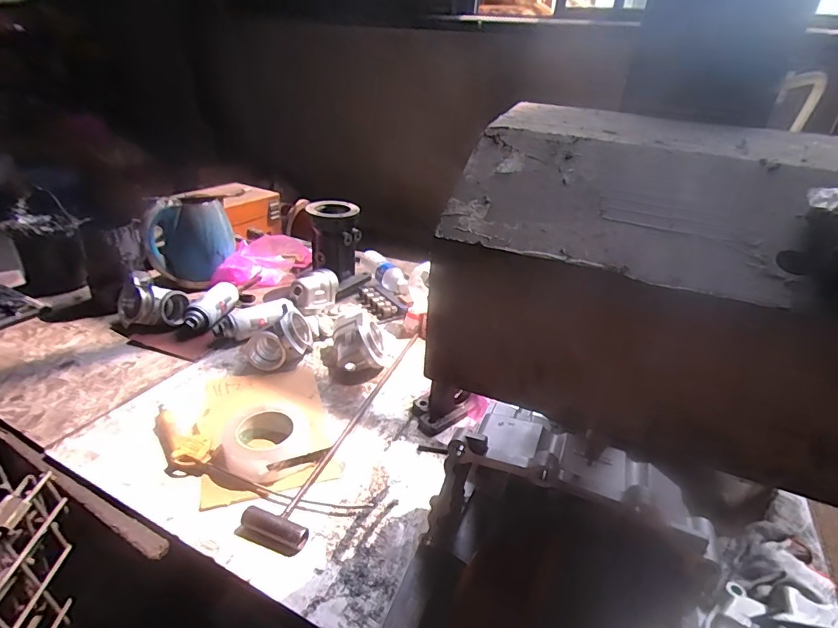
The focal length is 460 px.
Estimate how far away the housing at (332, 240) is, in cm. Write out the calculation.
Endpoints: (339, 200), (339, 281)
Real span ≈ 19.5 cm
Span in the image = 281 − 200 = 81 px
Depth = focal length × real span ÷ span in the image = 460 × 19.5 ÷ 81 = 110.7 cm
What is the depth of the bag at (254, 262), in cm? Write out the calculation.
Endpoints: (220, 265), (310, 264)
Real span ≈ 23.3 cm
Span in the image = √((310 − 220)² + (265 − 264)²) = 90 px
Depth = focal length × real span ÷ span in the image = 460 × 23.3 ÷ 90 = 119.1 cm
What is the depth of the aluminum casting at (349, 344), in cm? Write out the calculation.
Endpoints: (353, 314), (353, 385)
Real span ≈ 13.4 cm
Span in the image = 385 − 314 = 71 px
Depth = focal length × real span ÷ span in the image = 460 × 13.4 ÷ 71 = 86.8 cm
